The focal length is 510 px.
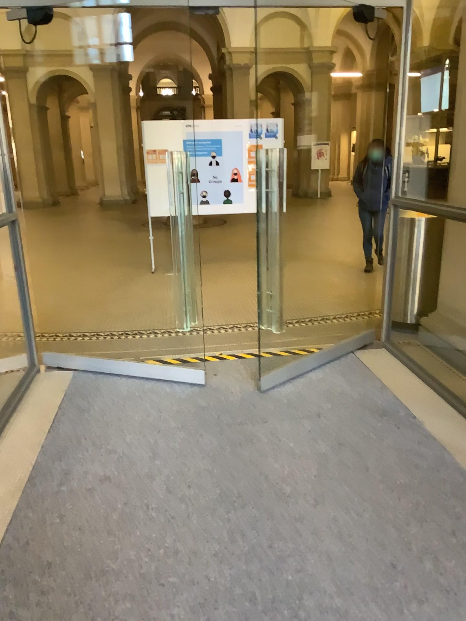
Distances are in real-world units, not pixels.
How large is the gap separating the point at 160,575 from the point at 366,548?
0.80 m

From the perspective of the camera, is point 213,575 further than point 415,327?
No

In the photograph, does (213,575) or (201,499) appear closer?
(213,575)

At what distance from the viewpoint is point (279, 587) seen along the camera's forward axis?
72.6 inches

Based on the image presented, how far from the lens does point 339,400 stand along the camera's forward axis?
127 inches

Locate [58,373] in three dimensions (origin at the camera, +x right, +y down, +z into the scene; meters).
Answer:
(-1.26, 0.51, 3.73)

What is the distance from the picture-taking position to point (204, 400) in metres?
3.30

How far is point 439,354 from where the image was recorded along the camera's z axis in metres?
3.86

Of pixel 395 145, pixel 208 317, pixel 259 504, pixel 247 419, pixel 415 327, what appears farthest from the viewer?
pixel 208 317

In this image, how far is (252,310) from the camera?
4945 millimetres

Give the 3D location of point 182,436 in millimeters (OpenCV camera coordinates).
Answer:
(-278, 741, 2861)

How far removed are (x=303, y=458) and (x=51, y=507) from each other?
48.2 inches

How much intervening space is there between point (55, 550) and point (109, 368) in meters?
1.78

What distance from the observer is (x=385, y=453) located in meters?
2.63

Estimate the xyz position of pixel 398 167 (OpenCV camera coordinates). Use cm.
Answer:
(122, -100, 377)

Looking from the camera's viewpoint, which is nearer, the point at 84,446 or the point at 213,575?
the point at 213,575

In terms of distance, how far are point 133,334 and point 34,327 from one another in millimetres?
919

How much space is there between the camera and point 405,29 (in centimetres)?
350

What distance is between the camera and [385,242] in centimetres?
391

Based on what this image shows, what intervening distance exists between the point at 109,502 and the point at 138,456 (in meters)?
0.38

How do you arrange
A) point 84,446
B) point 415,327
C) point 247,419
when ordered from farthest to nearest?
point 415,327
point 247,419
point 84,446

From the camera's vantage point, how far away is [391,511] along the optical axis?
221 cm

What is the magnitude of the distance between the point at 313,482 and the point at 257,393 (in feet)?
3.26
